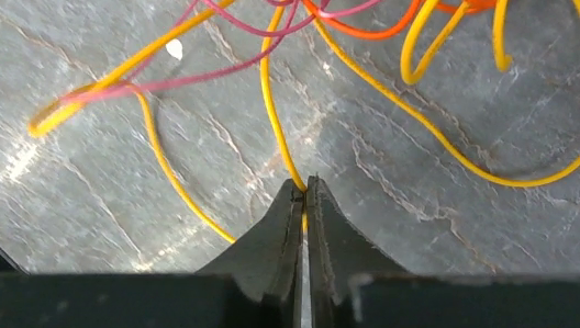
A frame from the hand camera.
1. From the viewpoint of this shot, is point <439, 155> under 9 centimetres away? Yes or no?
no
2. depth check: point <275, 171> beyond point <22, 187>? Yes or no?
no
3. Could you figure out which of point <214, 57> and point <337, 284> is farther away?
point <214, 57>
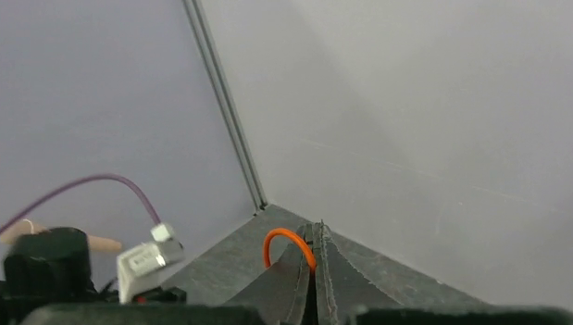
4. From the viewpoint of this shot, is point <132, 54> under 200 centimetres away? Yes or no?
yes
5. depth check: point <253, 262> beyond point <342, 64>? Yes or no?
yes
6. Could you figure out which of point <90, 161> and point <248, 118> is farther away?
point <248, 118>
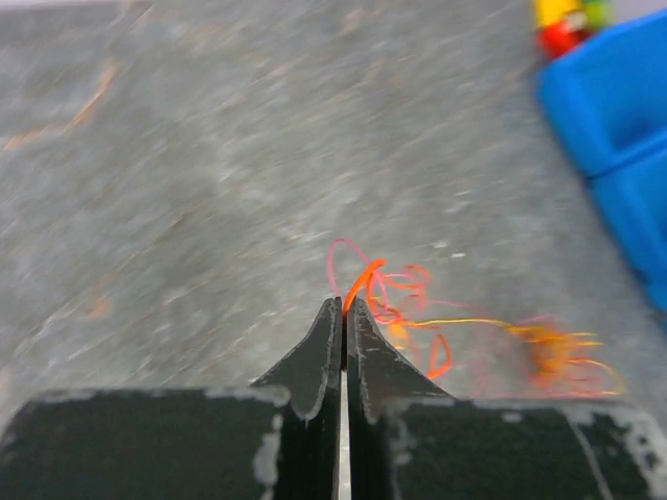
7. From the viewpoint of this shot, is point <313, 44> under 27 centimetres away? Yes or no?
no
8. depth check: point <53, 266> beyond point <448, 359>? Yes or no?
no
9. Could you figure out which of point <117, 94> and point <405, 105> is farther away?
point <405, 105>
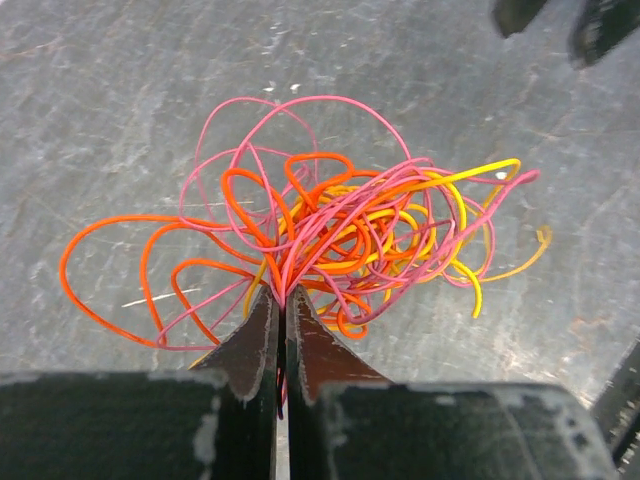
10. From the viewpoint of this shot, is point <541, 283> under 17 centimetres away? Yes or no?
no
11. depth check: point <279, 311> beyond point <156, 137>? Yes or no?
no
